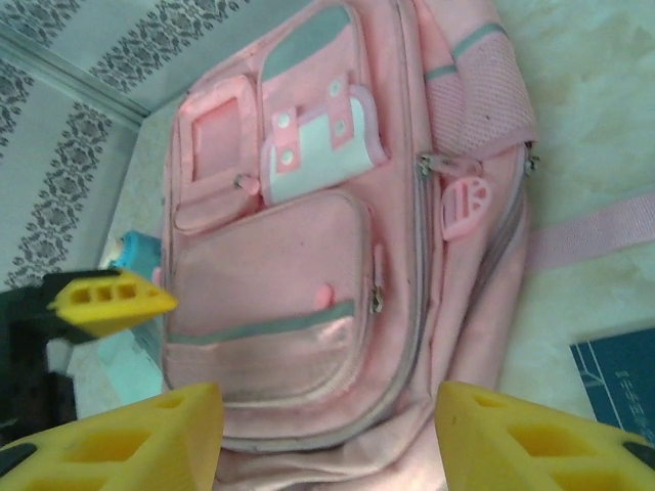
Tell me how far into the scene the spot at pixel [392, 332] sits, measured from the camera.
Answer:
24 centimetres
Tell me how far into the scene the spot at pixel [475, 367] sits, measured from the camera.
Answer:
23 centimetres
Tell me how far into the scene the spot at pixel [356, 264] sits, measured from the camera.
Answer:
26 centimetres
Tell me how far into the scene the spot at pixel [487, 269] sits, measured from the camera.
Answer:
24 centimetres
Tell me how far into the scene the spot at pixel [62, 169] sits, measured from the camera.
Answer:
71 centimetres
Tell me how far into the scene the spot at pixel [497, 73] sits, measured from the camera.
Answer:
25 centimetres
